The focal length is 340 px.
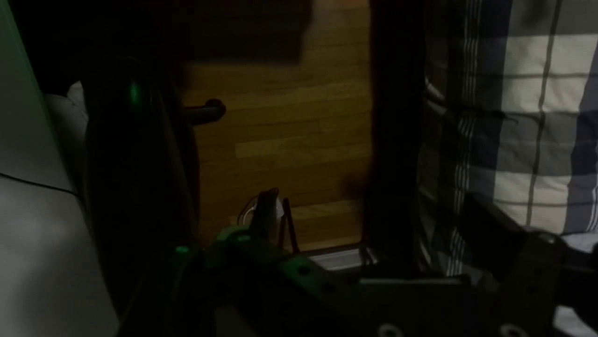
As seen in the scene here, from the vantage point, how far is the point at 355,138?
4.407 feet

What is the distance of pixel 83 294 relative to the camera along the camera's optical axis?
0.609 meters

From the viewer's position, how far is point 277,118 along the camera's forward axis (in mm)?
1275

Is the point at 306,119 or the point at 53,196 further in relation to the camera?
the point at 306,119

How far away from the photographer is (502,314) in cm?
7.5

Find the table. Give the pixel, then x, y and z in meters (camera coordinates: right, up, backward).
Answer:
(42, 262), at (-0.434, -0.155, -0.577)

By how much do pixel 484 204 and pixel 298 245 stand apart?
1.399 metres

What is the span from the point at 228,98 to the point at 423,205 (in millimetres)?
746

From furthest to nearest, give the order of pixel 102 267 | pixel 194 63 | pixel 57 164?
pixel 194 63 > pixel 57 164 > pixel 102 267

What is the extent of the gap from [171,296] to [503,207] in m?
0.886

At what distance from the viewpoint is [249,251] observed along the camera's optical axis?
4.28 inches

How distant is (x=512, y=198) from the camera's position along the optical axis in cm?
79.8

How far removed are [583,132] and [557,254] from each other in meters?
0.808

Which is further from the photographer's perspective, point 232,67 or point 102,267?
point 232,67

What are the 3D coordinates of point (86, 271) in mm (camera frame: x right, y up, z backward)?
(-374, -177, -599)

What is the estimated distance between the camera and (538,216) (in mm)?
792

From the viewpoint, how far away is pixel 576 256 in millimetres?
113

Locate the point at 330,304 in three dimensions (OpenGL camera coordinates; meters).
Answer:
(0.007, -0.031, -0.079)

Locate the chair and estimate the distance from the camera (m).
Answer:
(140, 164), 0.346 m
